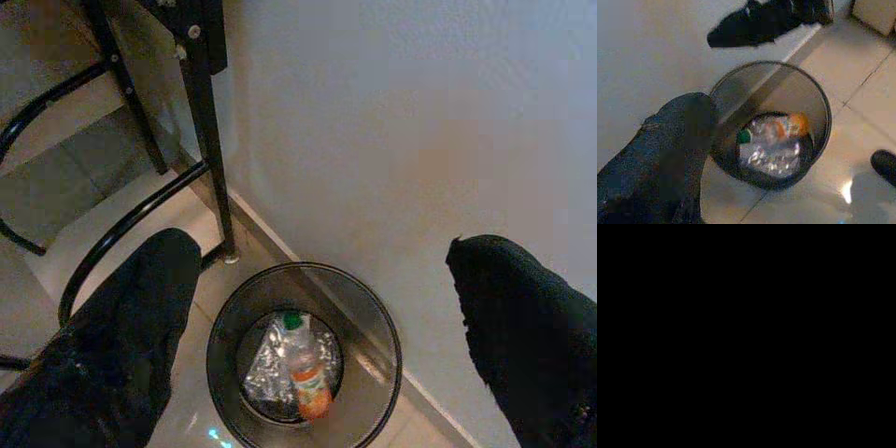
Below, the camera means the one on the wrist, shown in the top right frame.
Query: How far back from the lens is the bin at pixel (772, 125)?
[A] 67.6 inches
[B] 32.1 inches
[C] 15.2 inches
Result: B
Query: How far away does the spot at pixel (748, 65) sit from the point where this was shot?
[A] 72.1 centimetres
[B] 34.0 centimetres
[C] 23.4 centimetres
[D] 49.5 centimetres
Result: A
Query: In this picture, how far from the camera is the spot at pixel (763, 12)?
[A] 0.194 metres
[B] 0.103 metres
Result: A
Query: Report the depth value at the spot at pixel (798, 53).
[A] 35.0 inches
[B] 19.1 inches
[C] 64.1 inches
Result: A
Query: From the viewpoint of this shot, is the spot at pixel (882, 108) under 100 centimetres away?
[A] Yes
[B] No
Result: A
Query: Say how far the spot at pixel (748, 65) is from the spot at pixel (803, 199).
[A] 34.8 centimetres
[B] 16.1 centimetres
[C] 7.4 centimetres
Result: A
